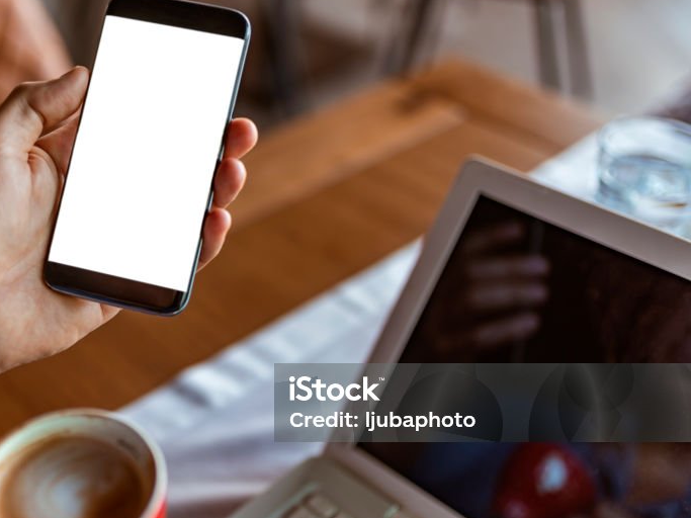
| depth at the smartphone | 62.7 cm |
| depth at the spot at 435,326 | 61.3 cm |
| depth at the spot at 452,306 | 61.0 cm |
| depth at the spot at 38,304 | 62.7 cm |
| depth at the spot at 304,208 | 85.9 cm |
